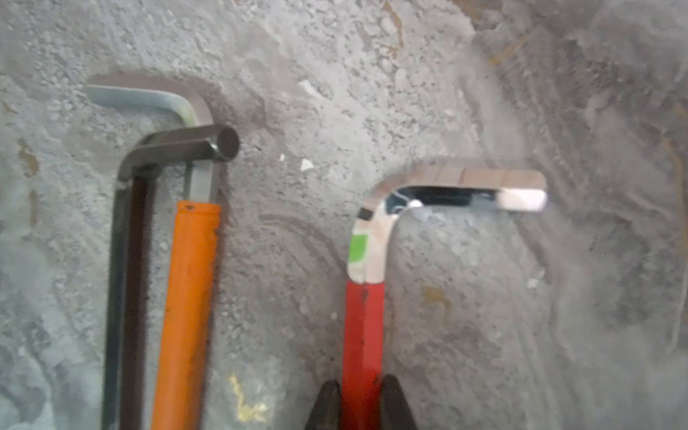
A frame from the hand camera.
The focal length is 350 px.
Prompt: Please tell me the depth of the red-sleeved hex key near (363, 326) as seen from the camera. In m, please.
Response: 0.090

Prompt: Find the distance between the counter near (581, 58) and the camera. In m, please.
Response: 0.095

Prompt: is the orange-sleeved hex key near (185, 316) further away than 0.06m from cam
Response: Yep.

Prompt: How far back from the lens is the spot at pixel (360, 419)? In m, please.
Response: 0.088

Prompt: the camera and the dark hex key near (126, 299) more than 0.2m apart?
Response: Nope.

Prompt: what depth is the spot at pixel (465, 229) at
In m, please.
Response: 0.098

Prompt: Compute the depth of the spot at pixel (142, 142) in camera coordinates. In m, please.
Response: 0.098

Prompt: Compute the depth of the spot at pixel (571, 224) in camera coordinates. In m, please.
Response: 0.095

